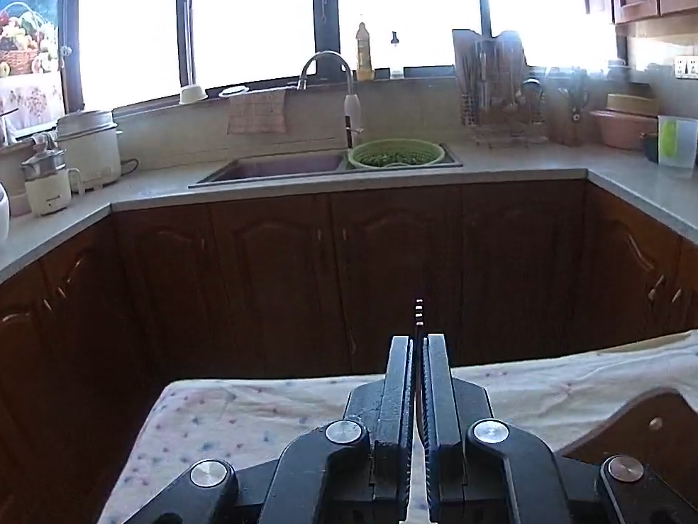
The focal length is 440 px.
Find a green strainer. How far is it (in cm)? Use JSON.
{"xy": [402, 155], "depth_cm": 136.1}
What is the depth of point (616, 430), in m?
0.149
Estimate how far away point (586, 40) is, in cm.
165.5
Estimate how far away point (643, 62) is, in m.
1.643
